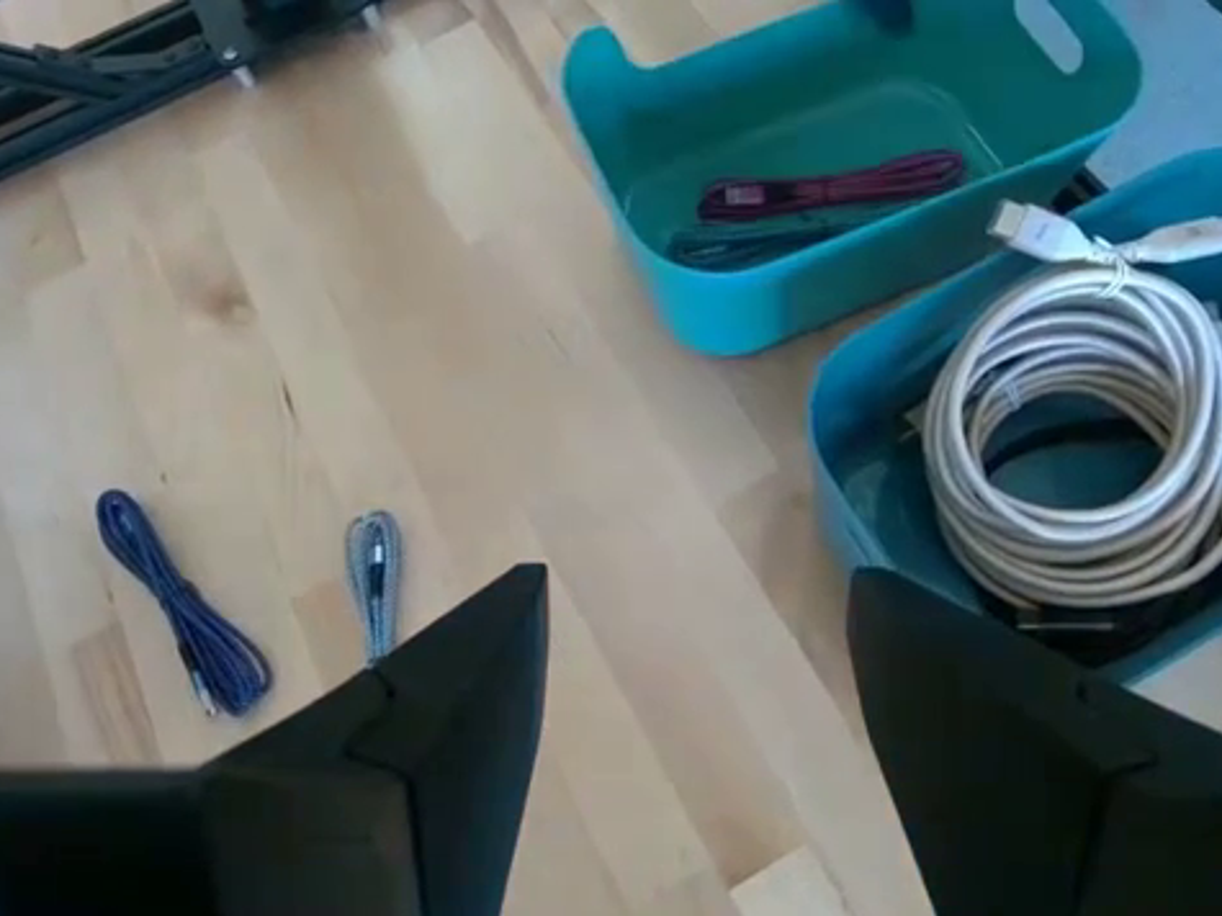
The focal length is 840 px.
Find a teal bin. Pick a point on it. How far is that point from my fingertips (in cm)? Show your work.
Where the fingertips would meet: at (711, 602), depth ≈ 10.9 cm
Teal bin: at (814, 99), depth ≈ 55.5 cm
Forward = object depth - fingertip depth = 55.5 - 10.9 = 44.6 cm
Right of the fingertips ≈ 11.2 cm
Down from the fingertips ≈ -25.9 cm
Straight-line distance = √(forward² + right² + down²) = √(44.6² + 11.2² + (-25.9)²) = 52.8 cm
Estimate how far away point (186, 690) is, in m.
0.460
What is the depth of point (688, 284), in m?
0.408
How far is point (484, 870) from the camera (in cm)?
7.8
